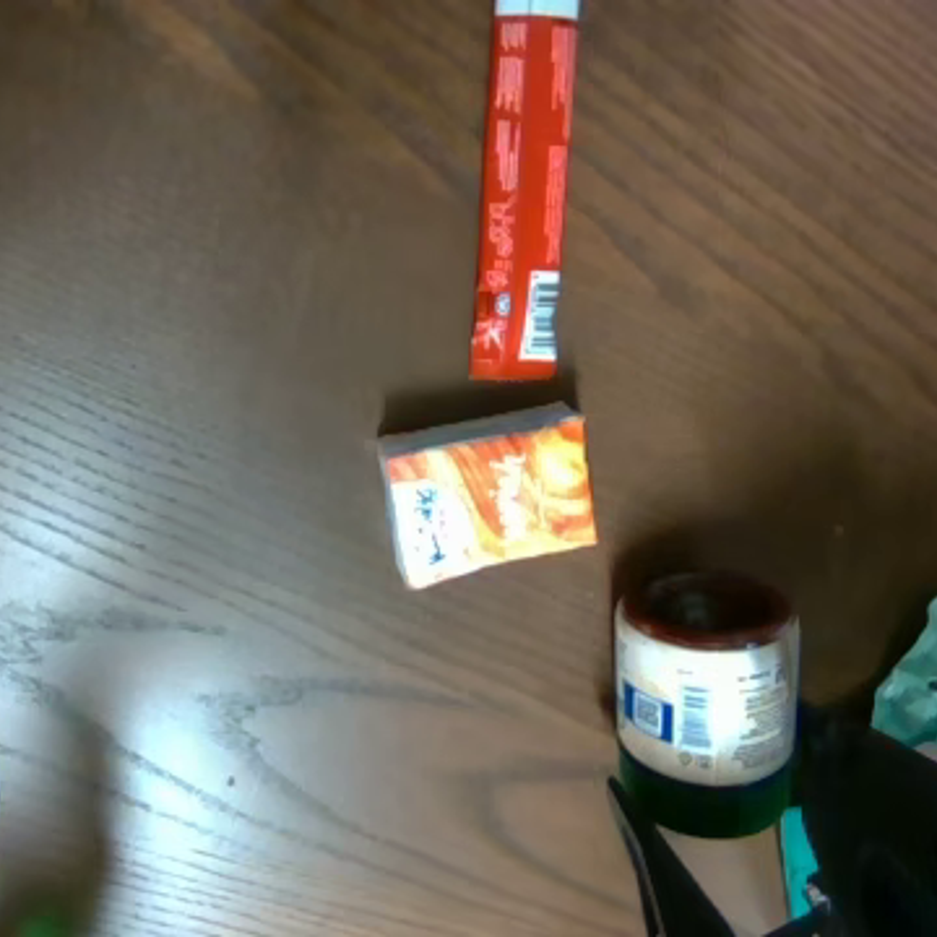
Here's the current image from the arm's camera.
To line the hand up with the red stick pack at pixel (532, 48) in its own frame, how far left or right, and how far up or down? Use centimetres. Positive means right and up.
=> 4.8, 7.5
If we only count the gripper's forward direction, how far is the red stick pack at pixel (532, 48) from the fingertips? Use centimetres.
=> 24.7
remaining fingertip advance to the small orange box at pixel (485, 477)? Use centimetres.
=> 19.4
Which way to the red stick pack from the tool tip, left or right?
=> right
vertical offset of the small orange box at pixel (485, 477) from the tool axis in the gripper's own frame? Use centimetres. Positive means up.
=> -6.1
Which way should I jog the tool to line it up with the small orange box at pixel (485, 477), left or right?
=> right
